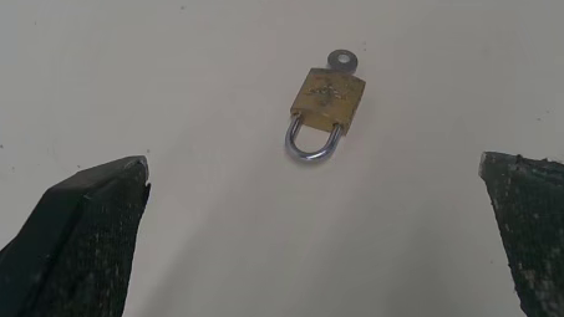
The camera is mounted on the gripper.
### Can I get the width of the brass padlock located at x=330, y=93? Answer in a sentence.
For the brass padlock located at x=330, y=93, the width is 2.3 cm.

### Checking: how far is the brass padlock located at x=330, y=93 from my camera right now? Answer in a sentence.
Looking through the camera, the brass padlock located at x=330, y=93 is about 18.7 cm away.

